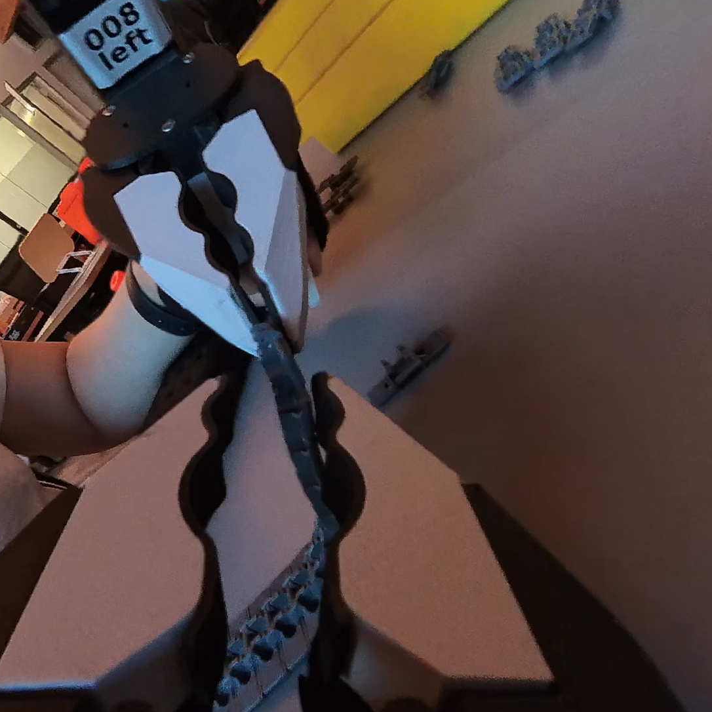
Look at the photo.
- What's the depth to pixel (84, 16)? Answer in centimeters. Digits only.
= 20.4
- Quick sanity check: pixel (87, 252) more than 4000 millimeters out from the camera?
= No.
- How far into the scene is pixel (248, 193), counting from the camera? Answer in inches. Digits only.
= 7.2
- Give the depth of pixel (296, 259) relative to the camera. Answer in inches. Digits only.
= 6.7
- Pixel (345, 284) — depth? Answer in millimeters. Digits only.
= 302
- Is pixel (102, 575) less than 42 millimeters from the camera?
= No.
